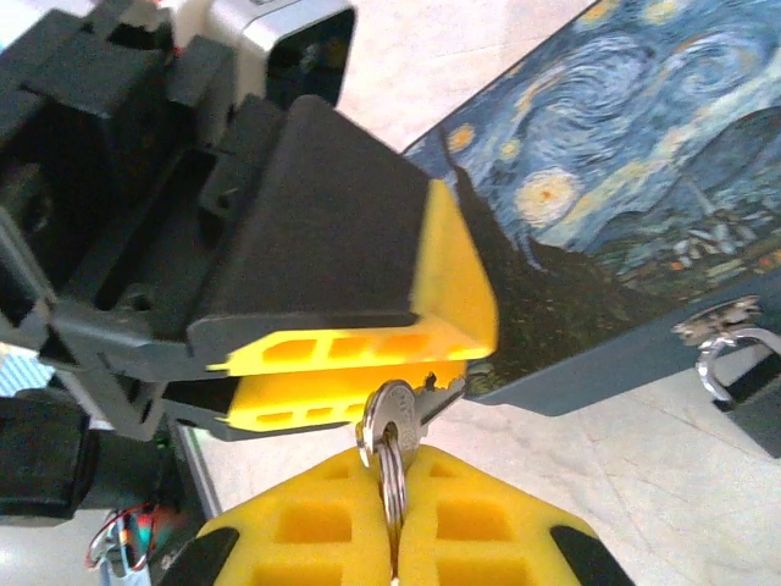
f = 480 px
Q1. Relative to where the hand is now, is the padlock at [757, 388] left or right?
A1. right

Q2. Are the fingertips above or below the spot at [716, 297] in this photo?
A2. below

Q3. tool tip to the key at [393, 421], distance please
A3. 1.5 cm

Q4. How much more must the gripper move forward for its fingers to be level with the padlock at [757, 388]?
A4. 5.9 cm

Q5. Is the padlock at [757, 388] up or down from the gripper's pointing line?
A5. down

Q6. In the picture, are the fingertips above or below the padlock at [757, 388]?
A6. below

